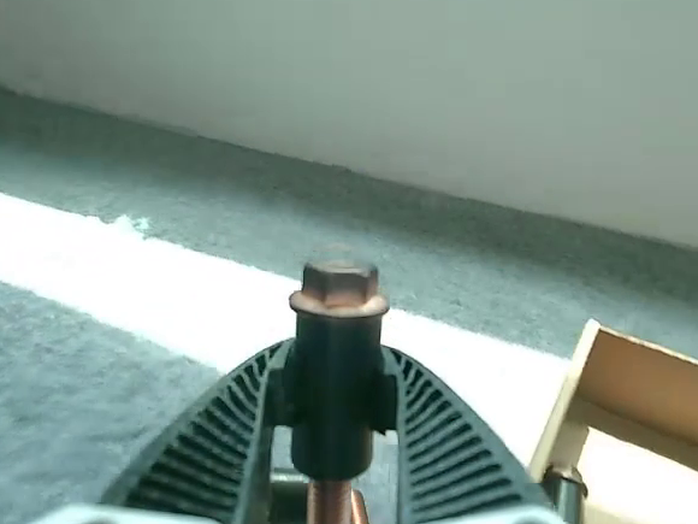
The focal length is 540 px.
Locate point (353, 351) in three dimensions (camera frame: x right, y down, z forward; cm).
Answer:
(0.1, 1.8, 11.0)

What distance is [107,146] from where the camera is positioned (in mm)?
514

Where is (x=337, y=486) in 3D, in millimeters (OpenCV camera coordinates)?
(-2, 49, 120)

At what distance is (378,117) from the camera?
0.468 m

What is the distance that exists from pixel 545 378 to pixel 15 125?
533 millimetres

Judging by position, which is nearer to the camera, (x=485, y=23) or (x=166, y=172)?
(x=485, y=23)

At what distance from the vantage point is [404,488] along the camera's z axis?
84 mm

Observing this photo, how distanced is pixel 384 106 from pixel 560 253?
0.189m

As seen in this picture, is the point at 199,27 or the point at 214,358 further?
the point at 199,27

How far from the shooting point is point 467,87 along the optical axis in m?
0.425

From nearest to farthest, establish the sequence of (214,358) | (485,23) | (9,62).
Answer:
(214,358), (485,23), (9,62)

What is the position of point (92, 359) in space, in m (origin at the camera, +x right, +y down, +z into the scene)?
(-0.133, 0.051, 0.288)

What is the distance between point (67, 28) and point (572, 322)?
0.542 meters

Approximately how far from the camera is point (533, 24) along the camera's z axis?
1.259ft

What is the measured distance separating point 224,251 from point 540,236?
0.244m

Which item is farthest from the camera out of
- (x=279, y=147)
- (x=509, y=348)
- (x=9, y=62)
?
(x=9, y=62)

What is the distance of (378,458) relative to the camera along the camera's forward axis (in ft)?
0.814

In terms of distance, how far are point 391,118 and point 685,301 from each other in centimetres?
26.3

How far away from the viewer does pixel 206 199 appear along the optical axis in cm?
44.1

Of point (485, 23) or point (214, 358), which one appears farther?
point (485, 23)

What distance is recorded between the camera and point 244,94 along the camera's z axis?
0.508 m

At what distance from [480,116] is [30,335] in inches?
13.62

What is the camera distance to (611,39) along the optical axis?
37.0 centimetres
